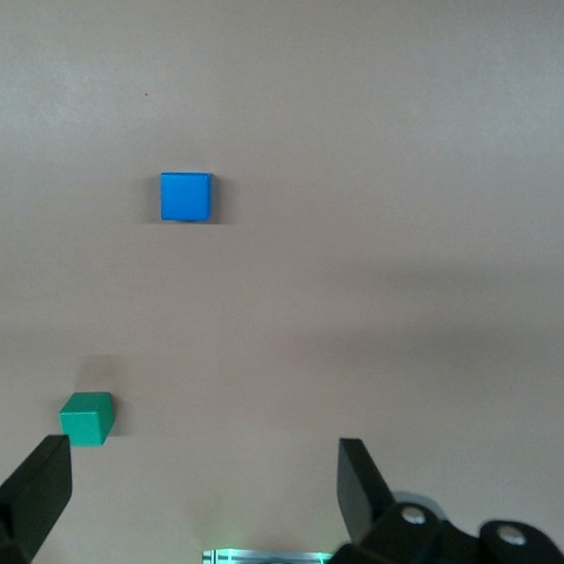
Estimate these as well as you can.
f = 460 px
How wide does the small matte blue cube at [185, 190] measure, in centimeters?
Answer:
~5.2 centimetres
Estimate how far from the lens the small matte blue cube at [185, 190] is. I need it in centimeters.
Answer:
~48.0 centimetres
